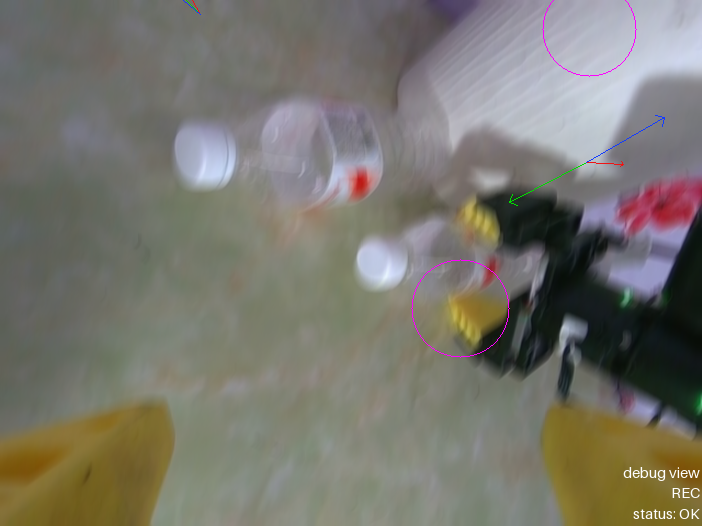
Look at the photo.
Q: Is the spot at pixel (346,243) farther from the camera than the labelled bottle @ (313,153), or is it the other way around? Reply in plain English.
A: That's the spot at pixel (346,243).
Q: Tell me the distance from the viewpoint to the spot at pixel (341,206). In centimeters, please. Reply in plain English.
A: That's 33.3 cm.
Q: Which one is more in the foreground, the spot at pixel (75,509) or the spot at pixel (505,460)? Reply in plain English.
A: The spot at pixel (75,509) is closer to the camera.
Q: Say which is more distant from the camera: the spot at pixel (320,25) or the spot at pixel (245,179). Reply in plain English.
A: It would be the spot at pixel (320,25).
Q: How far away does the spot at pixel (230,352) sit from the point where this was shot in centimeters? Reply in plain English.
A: Roughly 23.0 cm from the viewpoint.
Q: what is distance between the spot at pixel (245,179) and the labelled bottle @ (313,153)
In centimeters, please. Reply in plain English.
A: 4.1 cm or so.
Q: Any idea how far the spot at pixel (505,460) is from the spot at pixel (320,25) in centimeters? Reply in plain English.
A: They're about 42.5 cm apart.
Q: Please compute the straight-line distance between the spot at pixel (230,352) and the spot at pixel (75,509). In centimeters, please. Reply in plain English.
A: Somewhere around 16.9 cm.
